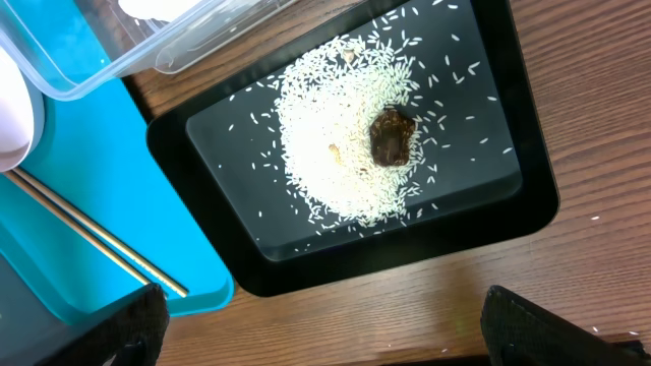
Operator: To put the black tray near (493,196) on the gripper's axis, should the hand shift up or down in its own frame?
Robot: Shift down.
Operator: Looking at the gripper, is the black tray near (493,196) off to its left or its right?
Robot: Right, judging by the image.
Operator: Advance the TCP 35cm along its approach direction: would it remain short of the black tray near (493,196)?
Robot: no
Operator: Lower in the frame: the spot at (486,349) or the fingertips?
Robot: In the frame, the spot at (486,349) appears lower than the fingertips.
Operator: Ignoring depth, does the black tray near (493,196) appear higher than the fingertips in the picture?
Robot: Yes.
